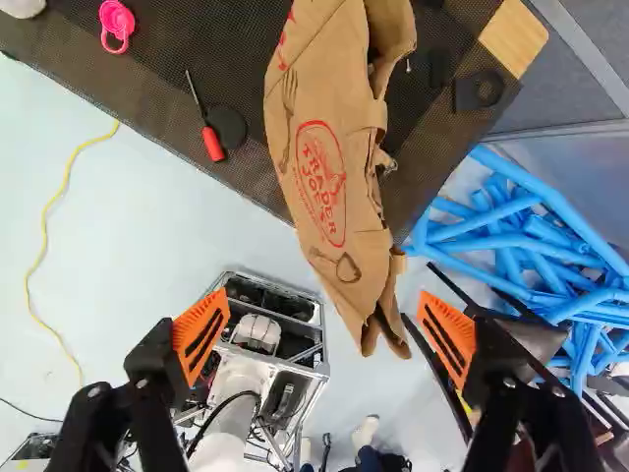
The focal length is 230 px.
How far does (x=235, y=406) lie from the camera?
67.9 cm

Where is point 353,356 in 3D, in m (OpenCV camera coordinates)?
(0.183, 0.715, 1.506)

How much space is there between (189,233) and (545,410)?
1.367 meters

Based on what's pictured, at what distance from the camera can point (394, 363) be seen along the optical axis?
5.067 feet

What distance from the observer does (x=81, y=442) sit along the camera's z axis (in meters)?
0.079

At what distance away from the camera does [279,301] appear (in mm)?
1170

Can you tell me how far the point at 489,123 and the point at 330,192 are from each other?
0.409 meters

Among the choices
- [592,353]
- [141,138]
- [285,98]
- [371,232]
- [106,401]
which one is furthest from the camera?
[592,353]

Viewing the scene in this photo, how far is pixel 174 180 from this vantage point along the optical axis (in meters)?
1.112

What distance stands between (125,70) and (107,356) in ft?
5.753

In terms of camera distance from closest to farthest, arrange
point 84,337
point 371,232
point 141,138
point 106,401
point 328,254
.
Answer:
point 106,401 → point 371,232 → point 328,254 → point 141,138 → point 84,337

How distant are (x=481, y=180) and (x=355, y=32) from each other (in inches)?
47.89

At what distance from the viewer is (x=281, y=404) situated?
0.875 m

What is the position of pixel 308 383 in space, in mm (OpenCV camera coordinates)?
(-61, 510, 860)

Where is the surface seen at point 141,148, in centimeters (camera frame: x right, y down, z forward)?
(-84.1, -44.0, 105.9)

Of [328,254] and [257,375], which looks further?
[257,375]

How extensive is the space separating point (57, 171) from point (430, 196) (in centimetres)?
162.3

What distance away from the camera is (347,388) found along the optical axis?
1602mm

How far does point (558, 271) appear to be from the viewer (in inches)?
46.41

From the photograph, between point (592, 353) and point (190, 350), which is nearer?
point (190, 350)

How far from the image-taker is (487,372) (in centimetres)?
11.1

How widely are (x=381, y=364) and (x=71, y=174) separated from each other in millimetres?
1992
